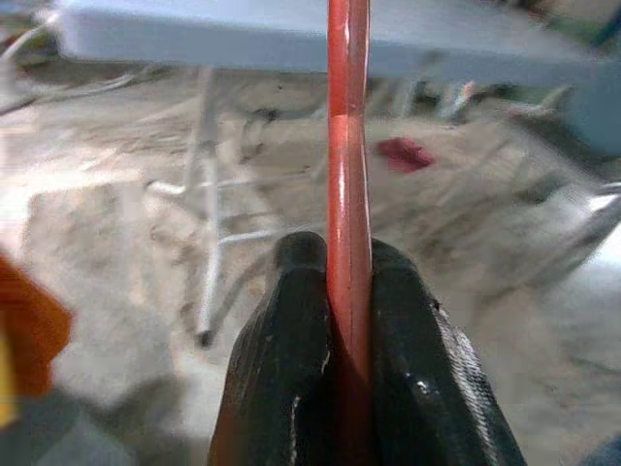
distance camera pixel (92, 268)
Answer:
97.8 cm.
From the camera, how far is pixel (116, 250)?
Answer:
102.8 cm.
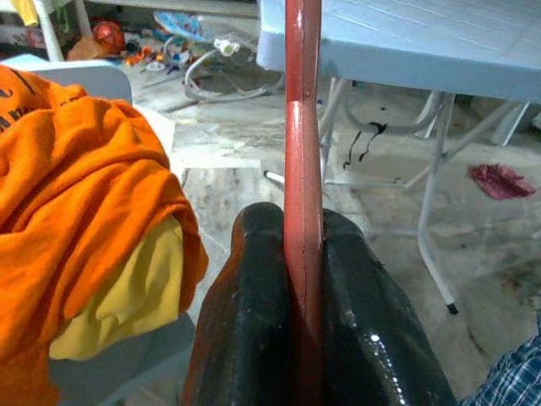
distance camera pixel (161, 183)
Answer:
30.9 cm.
From the camera, how far is pixel (361, 73)?
Answer:
38.9 cm.
